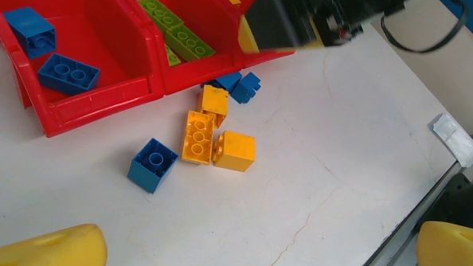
Input: If the blue lego at pixel <36, 35> is the target, which direction of camera turn would worsen the aim, right or left?
Output: right
Input: For the shortest reach from an image edge to the blue square brick at pixel <64, 75>, should the arm enter from the right or left edge?
Output: left
Input: Which way, right or left, should the robot turn its wrist to bring the blue square brick at pixel <64, 75> to the middle of the picture?
Output: left
